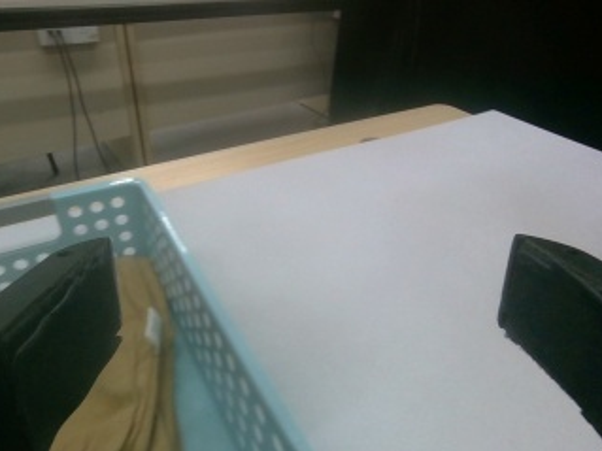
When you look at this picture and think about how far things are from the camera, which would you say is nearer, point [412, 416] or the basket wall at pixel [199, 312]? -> basket wall at pixel [199, 312]
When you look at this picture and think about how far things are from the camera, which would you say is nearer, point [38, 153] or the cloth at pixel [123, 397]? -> cloth at pixel [123, 397]
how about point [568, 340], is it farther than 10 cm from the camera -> Nope.
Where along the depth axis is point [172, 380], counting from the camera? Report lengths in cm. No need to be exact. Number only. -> 25
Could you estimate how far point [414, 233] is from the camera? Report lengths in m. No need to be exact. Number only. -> 0.42
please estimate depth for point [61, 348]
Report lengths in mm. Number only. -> 66
